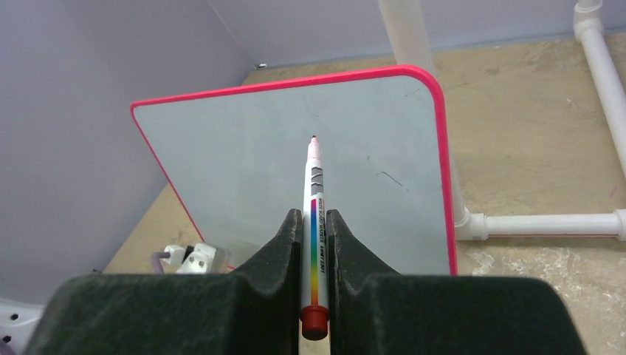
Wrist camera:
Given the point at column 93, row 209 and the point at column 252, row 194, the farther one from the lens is the point at column 93, row 209.
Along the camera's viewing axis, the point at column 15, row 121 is 61.7 cm out.
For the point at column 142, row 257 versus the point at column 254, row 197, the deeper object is the point at column 142, row 257.
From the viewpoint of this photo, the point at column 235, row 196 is 38.4 cm away.
